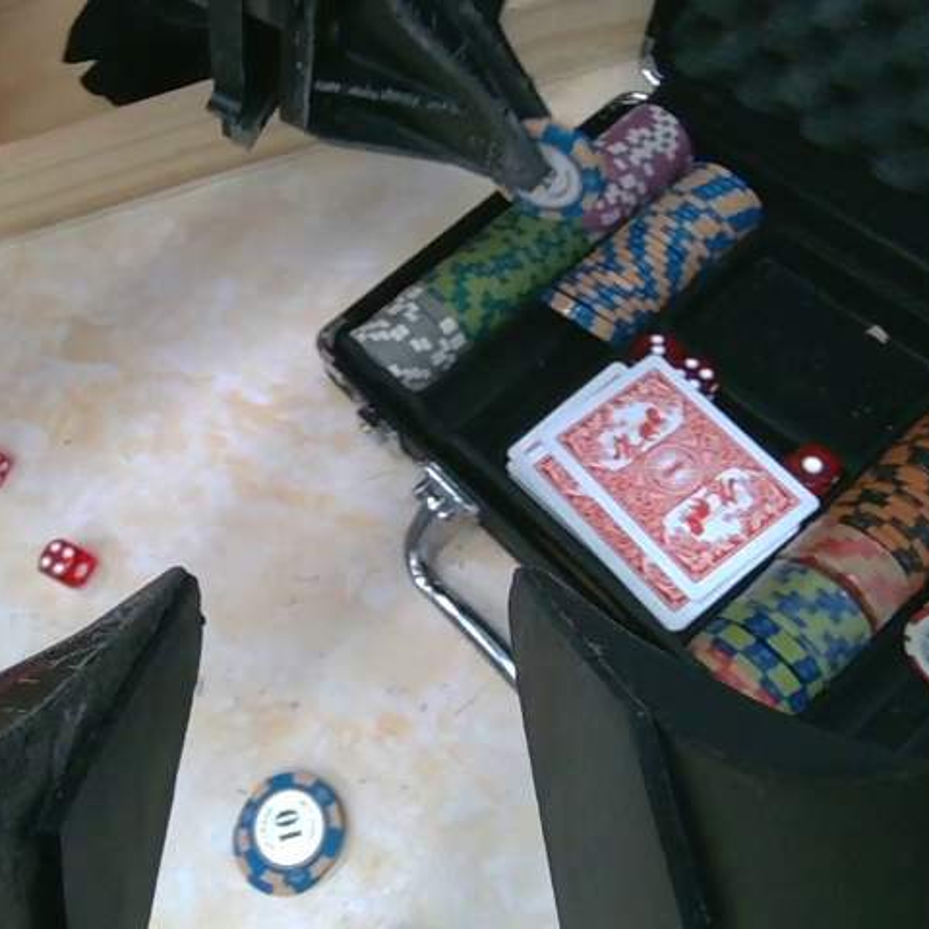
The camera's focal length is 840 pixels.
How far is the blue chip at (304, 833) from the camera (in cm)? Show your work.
True size ≈ 4.3 cm
Edge pixels: (235, 833), (345, 833)
Size in the image = 345 - 235 = 110 px
Depth = focal length · true size / size in the image = 840 · 4.3 / 110 = 32.8 cm
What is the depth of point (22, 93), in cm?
53.2
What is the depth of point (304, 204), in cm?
45.8
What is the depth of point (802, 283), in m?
0.37
